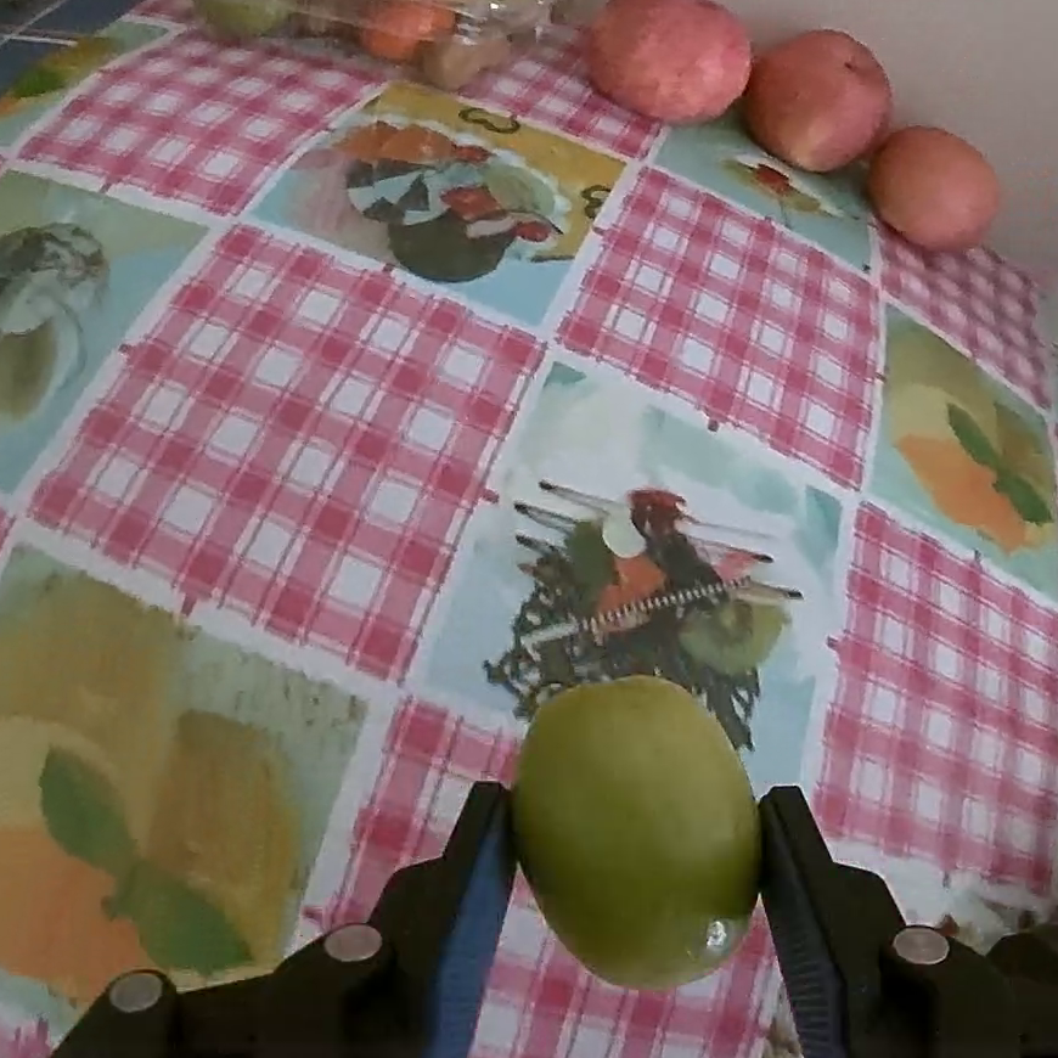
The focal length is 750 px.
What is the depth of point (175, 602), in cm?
16.6
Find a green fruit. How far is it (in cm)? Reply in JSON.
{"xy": [636, 831], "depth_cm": 9.7}
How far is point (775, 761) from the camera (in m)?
0.21
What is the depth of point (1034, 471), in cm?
31.0
